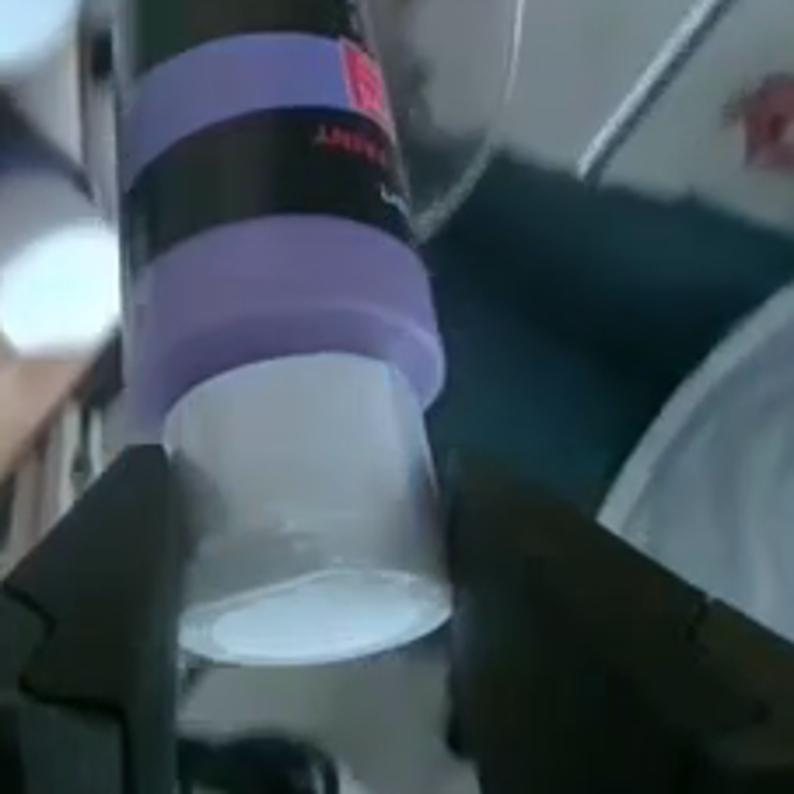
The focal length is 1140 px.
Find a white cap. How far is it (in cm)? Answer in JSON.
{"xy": [292, 435], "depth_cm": 10.2}
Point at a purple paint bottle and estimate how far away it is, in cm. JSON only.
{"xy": [285, 348], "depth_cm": 10.8}
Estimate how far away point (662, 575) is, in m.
0.08
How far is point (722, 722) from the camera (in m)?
0.06
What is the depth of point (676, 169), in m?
2.12
